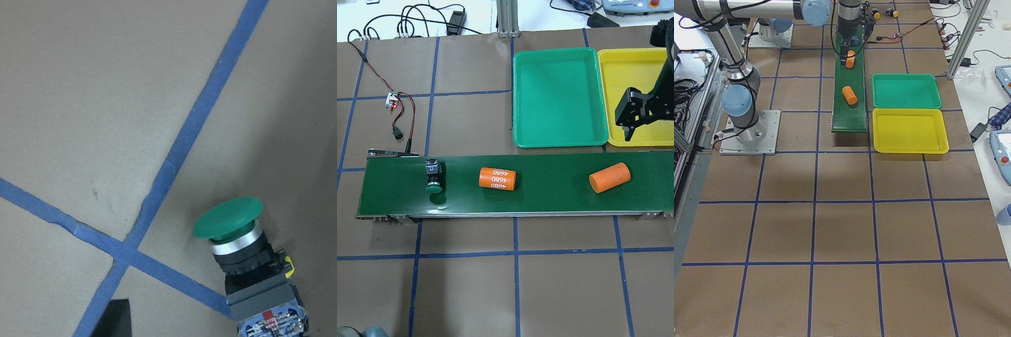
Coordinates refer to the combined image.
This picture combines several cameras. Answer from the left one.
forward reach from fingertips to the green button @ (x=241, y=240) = 3.7 centimeters
